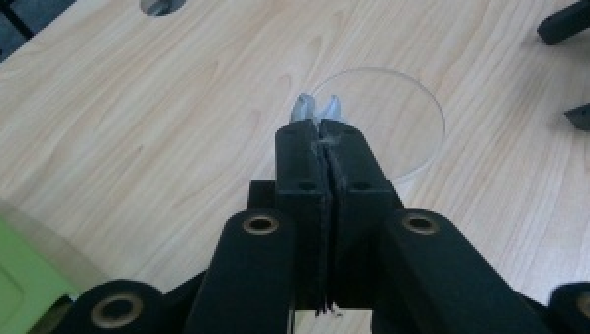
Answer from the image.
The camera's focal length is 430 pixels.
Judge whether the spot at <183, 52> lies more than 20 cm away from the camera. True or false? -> true
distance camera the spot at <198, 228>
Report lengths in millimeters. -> I'd estimate 295 mm.
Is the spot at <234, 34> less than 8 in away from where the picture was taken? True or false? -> false
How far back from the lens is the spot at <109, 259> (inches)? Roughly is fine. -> It's about 11 in away.
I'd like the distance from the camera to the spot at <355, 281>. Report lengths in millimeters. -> I'd say 87 mm.
